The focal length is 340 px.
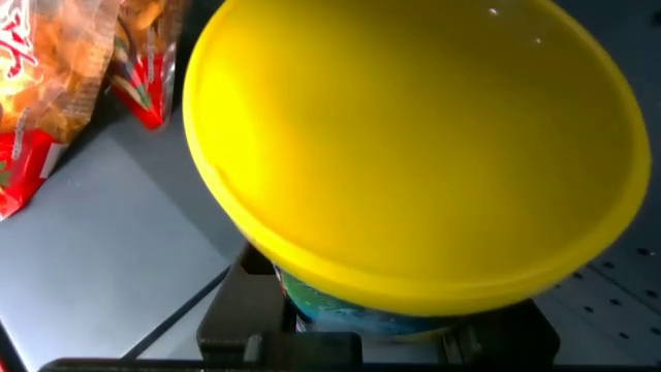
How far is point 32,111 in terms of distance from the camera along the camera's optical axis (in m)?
0.238

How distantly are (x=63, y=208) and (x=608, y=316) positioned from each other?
0.422 meters

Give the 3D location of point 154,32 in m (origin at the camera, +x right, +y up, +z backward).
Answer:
(-0.130, 0.116, -0.254)

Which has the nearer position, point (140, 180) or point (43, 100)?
point (43, 100)

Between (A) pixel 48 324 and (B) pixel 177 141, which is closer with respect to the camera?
(A) pixel 48 324

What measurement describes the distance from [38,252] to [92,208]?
4.6 cm

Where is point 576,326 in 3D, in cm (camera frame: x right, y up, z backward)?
(18.3, -10.2, -24.8)

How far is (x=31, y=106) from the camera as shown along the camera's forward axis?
9.29 inches

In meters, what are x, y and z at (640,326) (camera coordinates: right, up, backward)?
(0.209, -0.092, -0.226)

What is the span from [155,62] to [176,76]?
4.1 centimetres

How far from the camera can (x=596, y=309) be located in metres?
0.240

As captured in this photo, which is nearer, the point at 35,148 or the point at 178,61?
the point at 35,148

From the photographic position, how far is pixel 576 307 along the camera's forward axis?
9.80 inches

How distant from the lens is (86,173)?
294 millimetres

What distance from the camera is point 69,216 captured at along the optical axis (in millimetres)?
274

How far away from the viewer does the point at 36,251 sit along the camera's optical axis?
257mm

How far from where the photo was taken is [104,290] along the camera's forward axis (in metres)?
0.245

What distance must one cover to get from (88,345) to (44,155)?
146 mm

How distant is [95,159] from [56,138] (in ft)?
0.133

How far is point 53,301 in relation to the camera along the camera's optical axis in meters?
0.239

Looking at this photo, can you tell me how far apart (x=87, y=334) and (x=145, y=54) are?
20.4 cm
